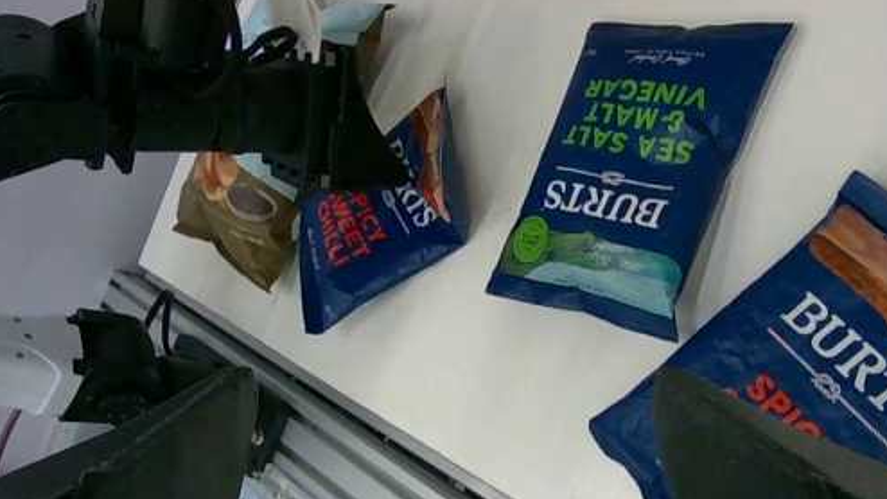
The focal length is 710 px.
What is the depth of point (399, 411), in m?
0.517
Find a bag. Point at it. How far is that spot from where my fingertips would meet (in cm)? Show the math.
Where the fingertips would meet: at (451, 375), depth: about 14.9 cm
Bag: at (661, 97), depth: about 40.9 cm
Forward = object depth - fingertip depth = 40.9 - 14.9 = 26.0 cm
Right of the fingertips: about 12.0 cm
Down from the fingertips: about -12.8 cm
Straight-line distance = sqrt(forward^2 + right^2 + down^2) = sqrt(26.0^2 + 12.0^2 + (-12.8)^2) = 31.4 cm
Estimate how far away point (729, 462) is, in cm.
10.7
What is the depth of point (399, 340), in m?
0.534
